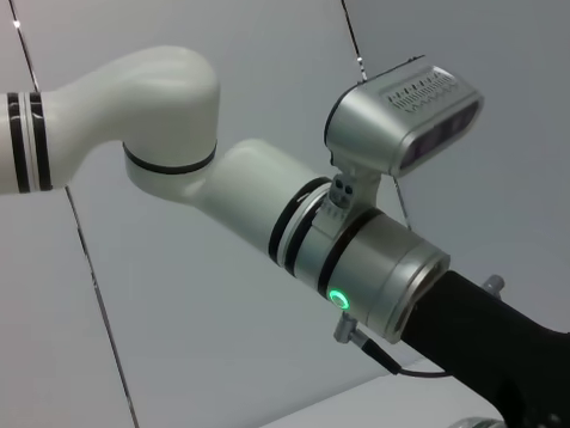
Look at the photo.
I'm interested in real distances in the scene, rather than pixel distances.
distance between the spot at pixel (173, 148) and the spot at pixel (491, 32)	426 millimetres.
est. distance the spot at pixel (226, 189) to the spot at pixel (488, 410)	391 millimetres.
the spot at pixel (491, 32) vs the spot at pixel (110, 215) nearer camera	The spot at pixel (491, 32).
estimated depth of the spot at pixel (173, 148)	419 millimetres.
depth of the spot at pixel (226, 189)	426 millimetres.
the spot at pixel (0, 26)/the spot at pixel (488, 410) farther from lens	The spot at pixel (0, 26).
the spot at pixel (528, 52) observed depth	679 millimetres.
